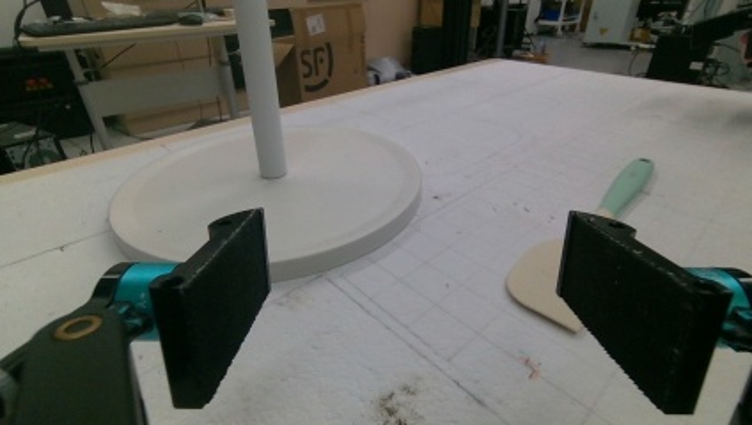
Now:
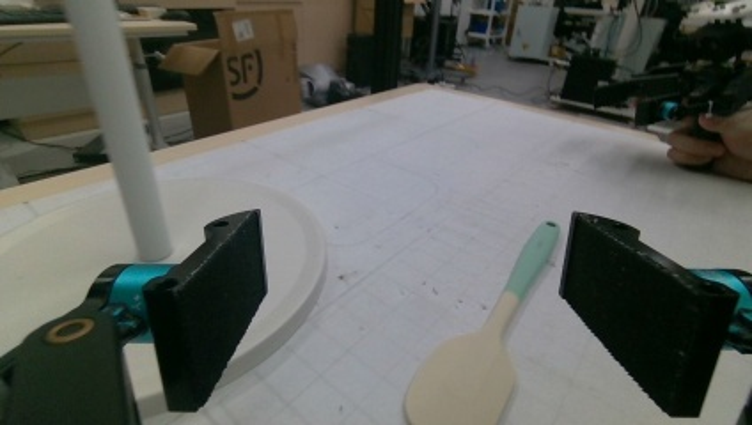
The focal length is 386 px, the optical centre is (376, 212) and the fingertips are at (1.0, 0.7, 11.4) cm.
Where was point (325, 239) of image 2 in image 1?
[419, 170]
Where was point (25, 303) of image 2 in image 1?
[180, 204]
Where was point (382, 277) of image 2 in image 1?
[474, 198]
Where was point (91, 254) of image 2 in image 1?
[223, 174]
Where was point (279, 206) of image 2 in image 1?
[376, 145]
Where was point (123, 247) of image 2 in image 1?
[249, 168]
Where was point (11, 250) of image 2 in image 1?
[162, 171]
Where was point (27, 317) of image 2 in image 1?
[183, 212]
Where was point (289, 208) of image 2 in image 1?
[384, 146]
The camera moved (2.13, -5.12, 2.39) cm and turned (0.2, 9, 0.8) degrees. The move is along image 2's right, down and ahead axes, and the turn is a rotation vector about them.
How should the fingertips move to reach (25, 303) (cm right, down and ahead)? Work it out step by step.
In image 1: (180, 204)
Lens distortion: small
With the camera's turn undone = (180, 204) rotated by (-0.2, -9, -0.8) degrees = (96, 208)
Parallax in y = 208 - 303 = -95 px
Pixels from centre = 208 - 212 = -4 px
Depth = (focal length · move down - pixels from centre · move ahead) / parallax = (386 · (-5.12) - (-4) · 2.39) / (-95) = (-1976.32 - (-9.56)) / (-95) = -1966.76 / (-95) = 20.7 cm
Right of the camera ≈ -19.0 cm
Down from the camera ≈ 4.9 cm
Offset = (right, down, depth) - fingertips = (-19.0, 4.9, 20.7) - (1.0, 0.7, 11.4) = (-20.0, 4.2, 9.3) cm
Between the fingers? no
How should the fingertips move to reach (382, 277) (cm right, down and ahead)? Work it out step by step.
In image 1: (474, 198)
Lens distortion: small
With the camera's turn undone = (474, 198) rotated by (-0.2, -9, -0.8) degrees = (411, 199)
Parallax in y = 199 - 277 = -78 px
Pixels from centre = 199 - 212 = -13 px
Depth = (focal length · move down - pixels from centre · move ahead) / parallax = (386 · (-5.12) - (-13) · 2.39) / (-78) = (-1976.32 - (-31.07)) / (-78) = -1945.25 / (-78) = 24.9 cm
Right of the camera = (x - centre x) · depth / focal length = (382 - 376) · 24.9 / 386 = 0.4 cm
Down from the camera = (y - centre y) · depth / focal length = (277 - 212) · 24.9 / 386 = 4.2 cm
Offset = (right, down, depth) - fingertips = (0.4, 4.2, 24.9) - (1.0, 0.7, 11.4) = (-0.6, 3.5, 13.5) cm
Between the fingers? no
